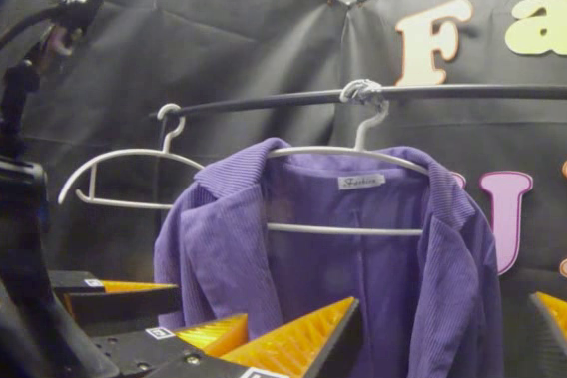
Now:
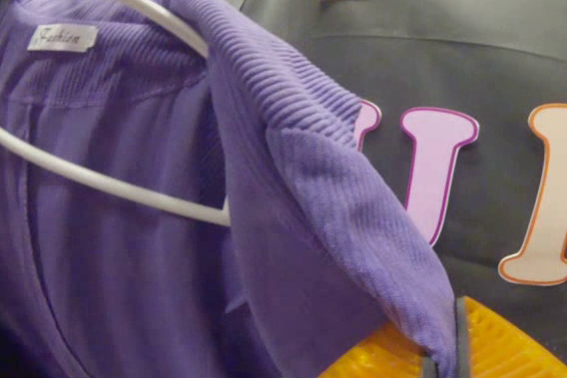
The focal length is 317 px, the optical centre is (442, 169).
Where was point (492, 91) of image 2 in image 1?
[537, 153]
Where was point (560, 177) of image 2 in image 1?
out of view
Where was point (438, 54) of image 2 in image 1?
[497, 132]
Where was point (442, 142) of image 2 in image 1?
[510, 193]
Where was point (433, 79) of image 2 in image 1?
[496, 151]
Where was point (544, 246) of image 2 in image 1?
out of view
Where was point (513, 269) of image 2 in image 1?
out of view
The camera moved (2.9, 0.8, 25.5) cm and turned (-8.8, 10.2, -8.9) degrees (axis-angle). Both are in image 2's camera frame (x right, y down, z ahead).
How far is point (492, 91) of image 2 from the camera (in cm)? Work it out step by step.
In image 1: (537, 153)
Lens distortion: too large to triangulate
Depth by eye ≈ 45.5 cm
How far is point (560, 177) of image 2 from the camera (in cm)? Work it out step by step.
In image 1: out of view, so can't triangulate
Depth by eye ≈ 41.3 cm
